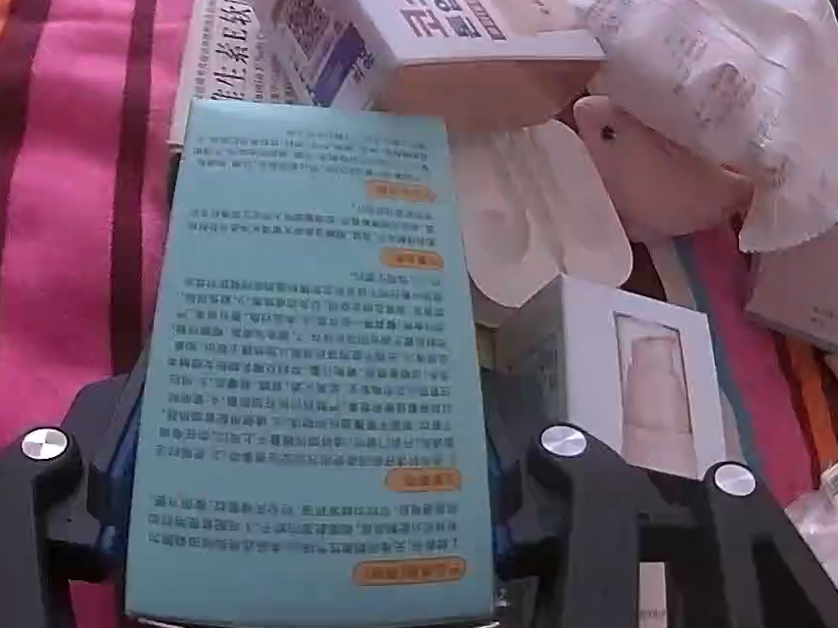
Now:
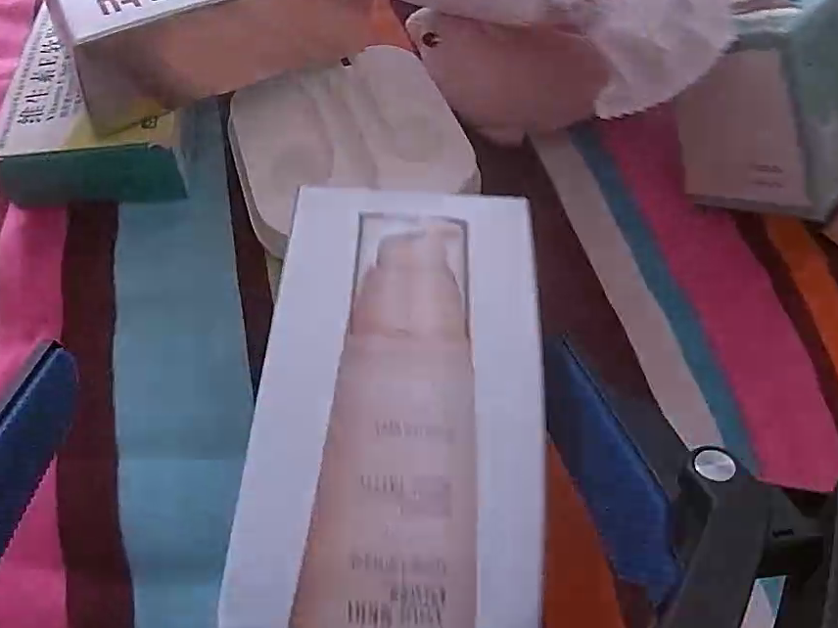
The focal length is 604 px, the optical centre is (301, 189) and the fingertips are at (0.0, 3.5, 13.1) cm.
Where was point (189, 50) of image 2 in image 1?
[477, 95]
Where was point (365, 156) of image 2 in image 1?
[554, 235]
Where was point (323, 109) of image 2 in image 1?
[513, 175]
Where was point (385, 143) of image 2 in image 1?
[569, 226]
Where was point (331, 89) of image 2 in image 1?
[515, 155]
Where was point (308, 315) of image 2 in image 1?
[596, 402]
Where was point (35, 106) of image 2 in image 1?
[230, 89]
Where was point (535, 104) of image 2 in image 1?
[672, 216]
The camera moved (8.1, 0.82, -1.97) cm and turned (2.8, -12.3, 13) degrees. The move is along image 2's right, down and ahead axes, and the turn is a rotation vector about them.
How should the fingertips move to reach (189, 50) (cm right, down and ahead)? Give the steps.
Match in image 1: (477, 95)
Lens distortion: small
With the camera's turn undone = (477, 95) rotated by (-2.8, 12.3, -13) degrees = (601, 63)
Parallax in x = 601 - 189 = 412 px
Pixels from centre = 601 - 301 = 300 px
Depth = (focal length * move right - pixels from centre * move ahead) / parallax = (604 * 8.1 - 300 * (-1.97)) / 412 = (4892.4 - (-591)) / 412 = 5483.4 / 412 = 13.3 cm
Right of the camera = (x - centre x) * depth / focal length = (189 - 301) * 13.3 / 604 = -2.5 cm
Down from the camera = (y - centre y) * depth / focal length = (50 - 189) * 13.3 / 604 = -3.1 cm
Offset = (right, down, depth) - fingertips = (-2.5, -3.1, 13.3) - (0.0, 3.5, 13.1) = (-2.5, -6.6, 0.2) cm
Would the fingertips close on that exact spot? no
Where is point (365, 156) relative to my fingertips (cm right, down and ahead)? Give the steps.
Match in image 1: (554, 235)
Lens distortion: small
With the camera's turn undone = (554, 235) rotated by (-2.8, 12.3, -13) degrees = (733, 191)
Parallax in x = 733 - 365 = 368 px
Pixels from centre = 733 - 301 = 432 px
Depth = (focal length * move right - pixels from centre * move ahead) / parallax = (604 * 8.1 - 432 * (-1.97)) / 368 = (4892.4 - (-851.04)) / 368 = 5743.44 / 368 = 15.6 cm
Right of the camera = (x - centre x) * depth / focal length = (365 - 301) * 15.6 / 604 = 1.7 cm
Down from the camera = (y - centre y) * depth / focal length = (156 - 189) * 15.6 / 604 = -0.9 cm
Offset = (right, down, depth) - fingertips = (1.7, -0.9, 15.6) - (0.0, 3.5, 13.1) = (1.7, -4.4, 2.5) cm
Would the fingertips close on that exact spot? no
